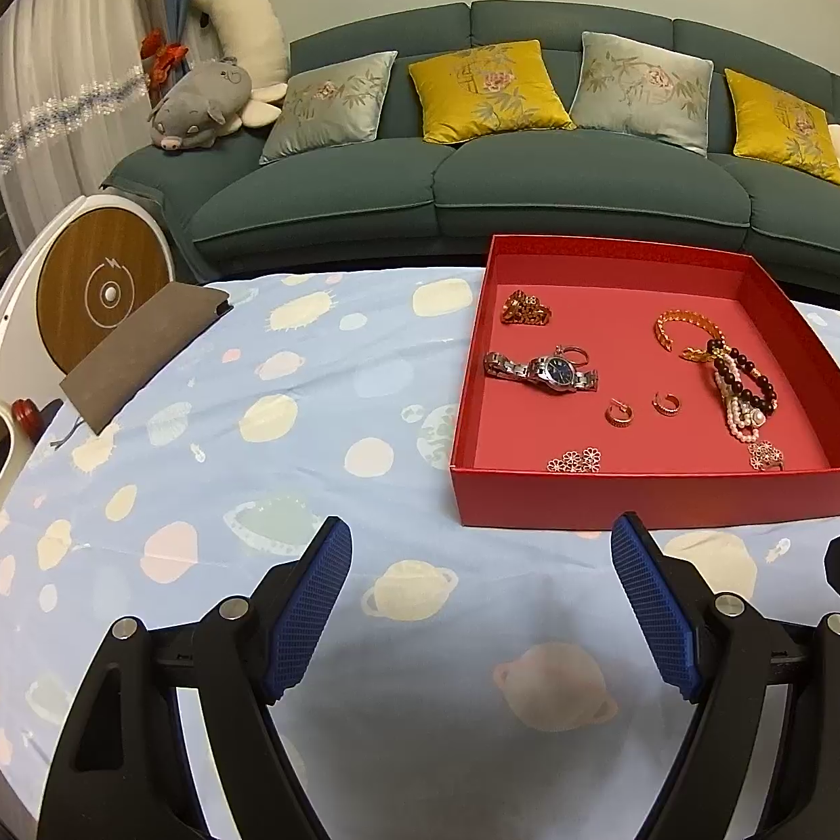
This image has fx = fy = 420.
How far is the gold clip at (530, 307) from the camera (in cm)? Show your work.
Real size ≈ 3.7 cm
Opposite edges: (502, 306), (550, 308)
Size in the image = √((550 − 502)² + (308 − 306)²) = 48 px
Depth = focal length × real size ÷ size in the image = 420 × 3.7 ÷ 48 = 32.4 cm
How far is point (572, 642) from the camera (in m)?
0.16
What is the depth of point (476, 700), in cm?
14.5
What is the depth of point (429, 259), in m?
1.04
